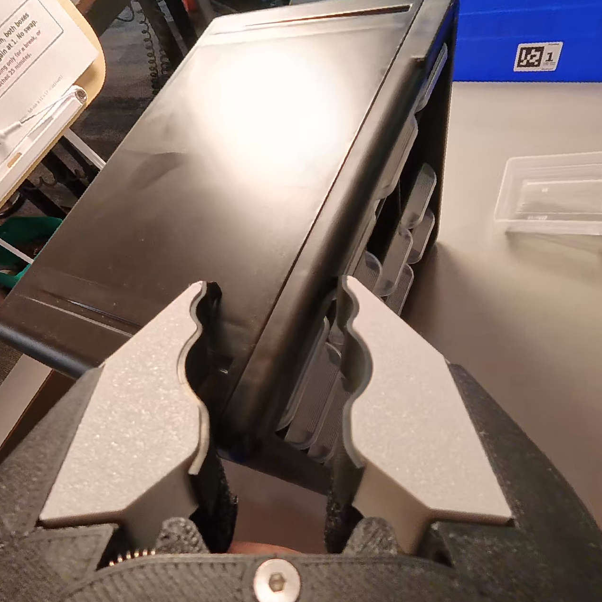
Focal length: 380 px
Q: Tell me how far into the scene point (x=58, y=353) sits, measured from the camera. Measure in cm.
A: It's roughly 16.0 centimetres from the lens.
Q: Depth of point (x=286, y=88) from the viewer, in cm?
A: That's 21.1 centimetres.
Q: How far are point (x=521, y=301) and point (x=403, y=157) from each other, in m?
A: Somewhere around 0.212 metres.
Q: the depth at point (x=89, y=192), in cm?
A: 21.1 centimetres.
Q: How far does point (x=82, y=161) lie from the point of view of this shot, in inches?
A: Point (x=82, y=161) sits about 74.9 inches away.
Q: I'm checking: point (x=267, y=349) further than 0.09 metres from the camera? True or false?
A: true
